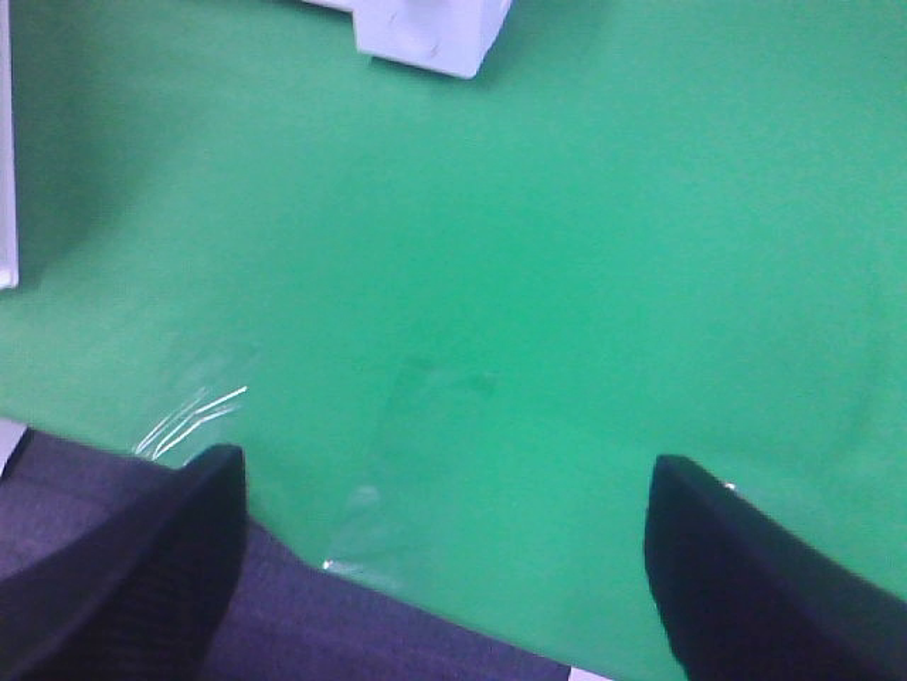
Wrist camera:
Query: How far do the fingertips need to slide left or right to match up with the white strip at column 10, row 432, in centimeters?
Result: Approximately 25.8 centimeters left.
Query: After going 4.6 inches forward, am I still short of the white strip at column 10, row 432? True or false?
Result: true
